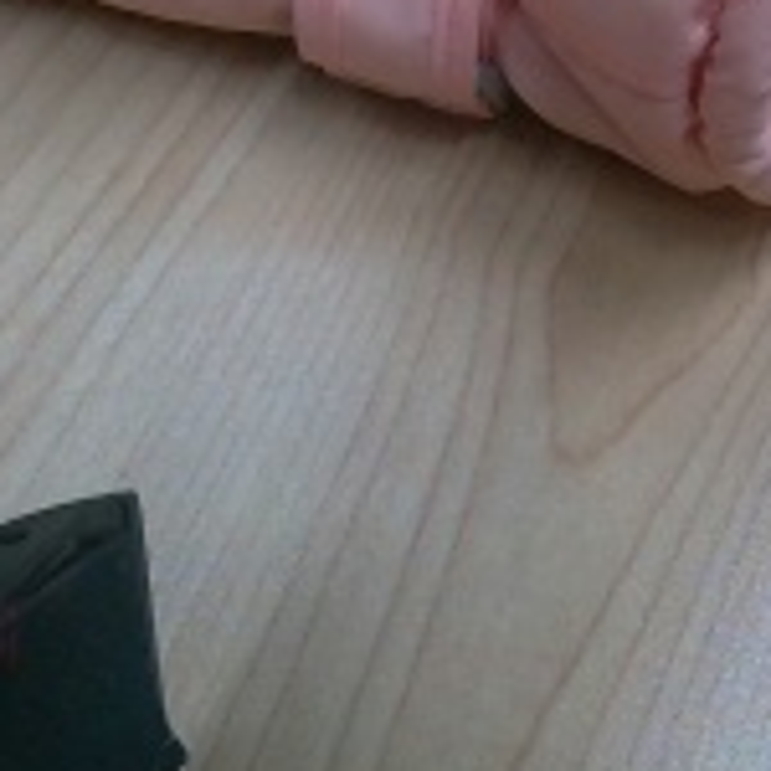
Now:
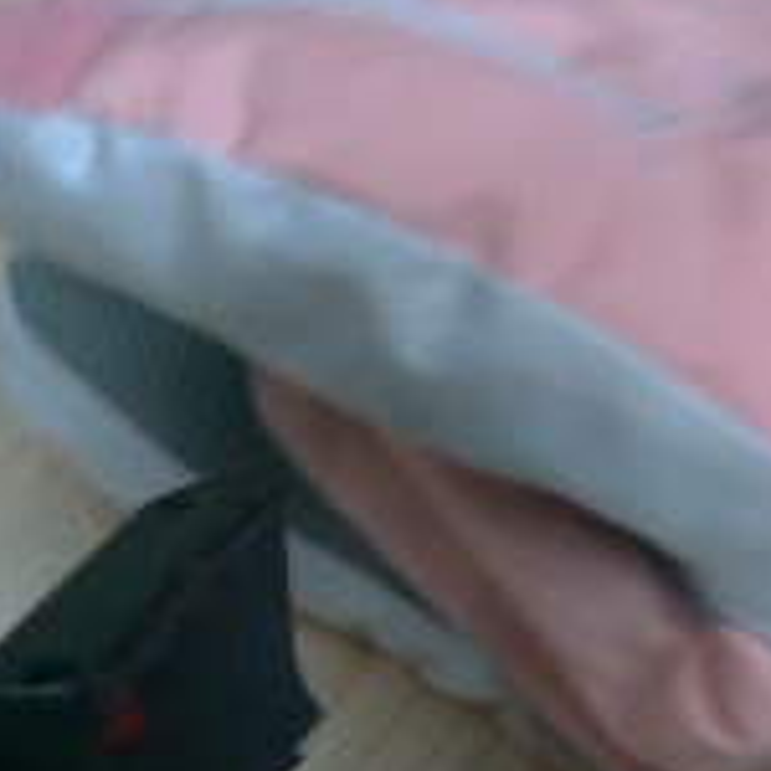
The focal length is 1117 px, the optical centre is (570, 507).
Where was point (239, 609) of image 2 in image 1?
on the gripper
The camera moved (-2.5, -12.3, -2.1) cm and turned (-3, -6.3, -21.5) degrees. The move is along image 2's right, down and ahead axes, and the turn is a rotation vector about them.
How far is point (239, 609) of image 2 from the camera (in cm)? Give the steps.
Match in image 1: it moves with the camera, so can't triangulate
Estimated depth: about 8.6 cm
